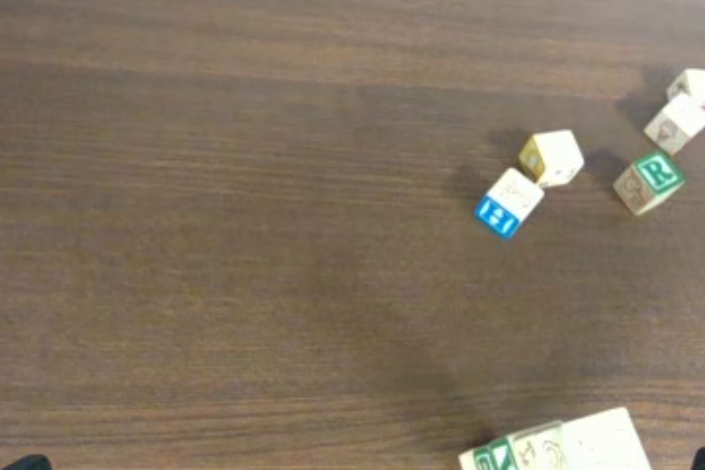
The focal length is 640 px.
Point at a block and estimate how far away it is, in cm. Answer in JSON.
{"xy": [553, 161], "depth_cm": 45.2}
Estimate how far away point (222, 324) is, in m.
0.402
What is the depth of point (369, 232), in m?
0.444
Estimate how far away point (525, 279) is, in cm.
44.5
